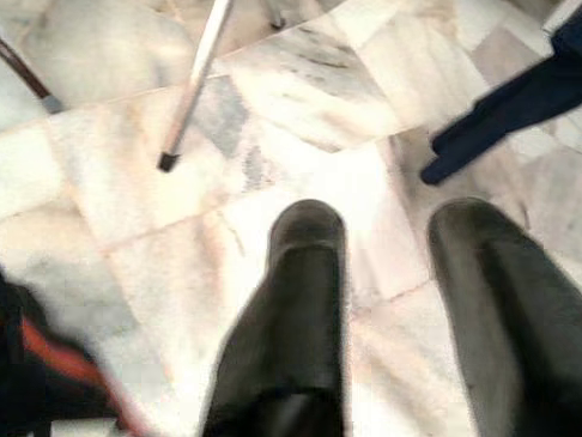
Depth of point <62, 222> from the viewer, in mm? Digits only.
783
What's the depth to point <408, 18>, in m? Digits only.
1.220
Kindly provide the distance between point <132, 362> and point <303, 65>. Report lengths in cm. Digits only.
69.2
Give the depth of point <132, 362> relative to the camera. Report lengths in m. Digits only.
0.722
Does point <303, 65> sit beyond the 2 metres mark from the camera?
no
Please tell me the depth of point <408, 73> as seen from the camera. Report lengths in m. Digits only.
1.132
